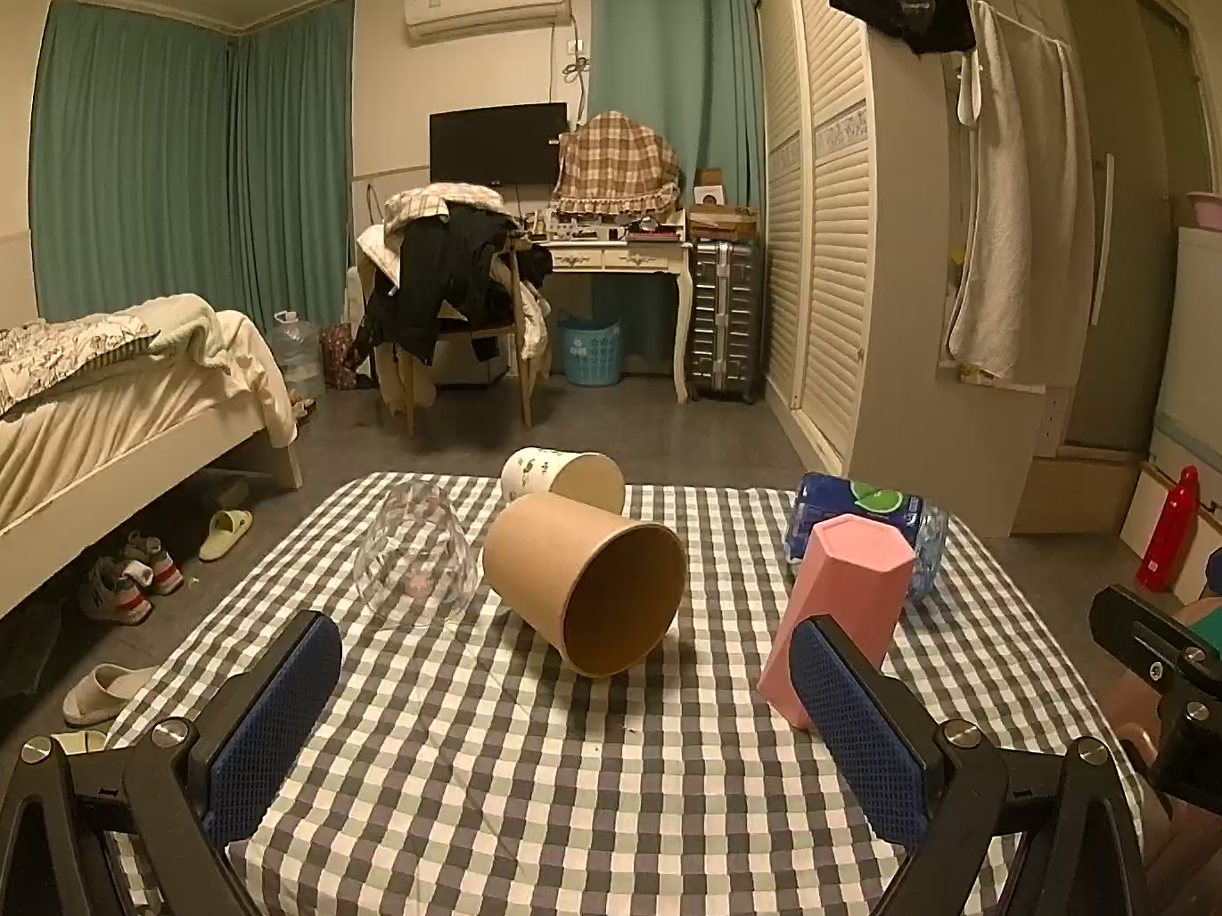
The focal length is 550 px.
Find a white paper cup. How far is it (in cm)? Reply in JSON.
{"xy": [561, 478], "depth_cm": 37.0}
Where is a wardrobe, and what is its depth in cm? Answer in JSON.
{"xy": [851, 208], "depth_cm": 127.4}
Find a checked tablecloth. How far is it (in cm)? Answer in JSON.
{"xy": [584, 787], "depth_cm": 21.0}
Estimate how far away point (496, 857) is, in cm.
17.6
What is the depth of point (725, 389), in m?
2.348
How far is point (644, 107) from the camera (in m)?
2.277
